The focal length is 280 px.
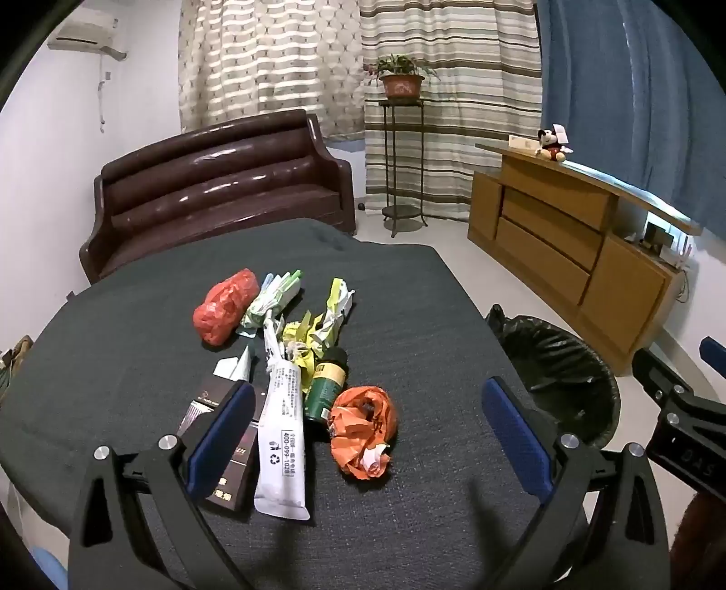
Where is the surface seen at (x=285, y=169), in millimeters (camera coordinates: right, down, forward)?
(-588, -962, 1754)

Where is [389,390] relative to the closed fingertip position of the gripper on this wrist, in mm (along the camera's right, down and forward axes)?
(15, 26, 64)

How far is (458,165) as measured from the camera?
5.618 ft

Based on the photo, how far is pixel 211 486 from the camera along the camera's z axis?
0.059 metres

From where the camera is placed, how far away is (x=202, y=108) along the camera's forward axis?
1.457 metres

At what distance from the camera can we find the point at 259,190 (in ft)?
5.630

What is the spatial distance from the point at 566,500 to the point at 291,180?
2.065 meters

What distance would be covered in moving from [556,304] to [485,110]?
131.4 cm

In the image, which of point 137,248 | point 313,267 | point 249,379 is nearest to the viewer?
point 249,379

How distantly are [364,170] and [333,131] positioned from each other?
0.411 meters

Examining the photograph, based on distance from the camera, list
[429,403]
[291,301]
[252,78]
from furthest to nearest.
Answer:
1. [252,78]
2. [291,301]
3. [429,403]

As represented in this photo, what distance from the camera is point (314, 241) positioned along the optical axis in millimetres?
460

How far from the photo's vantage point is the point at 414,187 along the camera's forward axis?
187.4 cm

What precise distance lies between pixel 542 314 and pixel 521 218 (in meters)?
0.470

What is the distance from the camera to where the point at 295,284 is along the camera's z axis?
0.279m

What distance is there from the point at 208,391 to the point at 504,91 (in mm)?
2035

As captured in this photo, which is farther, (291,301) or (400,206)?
(400,206)

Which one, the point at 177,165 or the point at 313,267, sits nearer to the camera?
the point at 313,267

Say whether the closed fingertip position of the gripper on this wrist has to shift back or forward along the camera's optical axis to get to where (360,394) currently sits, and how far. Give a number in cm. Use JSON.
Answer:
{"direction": "forward", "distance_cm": 2.2}

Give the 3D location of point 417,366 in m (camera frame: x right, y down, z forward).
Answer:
(0.037, 0.047, 0.210)

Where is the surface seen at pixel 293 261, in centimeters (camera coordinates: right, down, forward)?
(-10.1, -6.0, 36.6)

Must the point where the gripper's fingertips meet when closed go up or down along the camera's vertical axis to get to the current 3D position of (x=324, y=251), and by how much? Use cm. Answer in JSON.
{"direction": "up", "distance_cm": 11.5}

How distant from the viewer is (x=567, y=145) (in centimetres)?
106.5

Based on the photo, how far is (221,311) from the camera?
0.230m

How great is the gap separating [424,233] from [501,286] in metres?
0.711

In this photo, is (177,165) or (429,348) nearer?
(429,348)

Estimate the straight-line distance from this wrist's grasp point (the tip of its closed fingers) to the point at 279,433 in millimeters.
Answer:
61
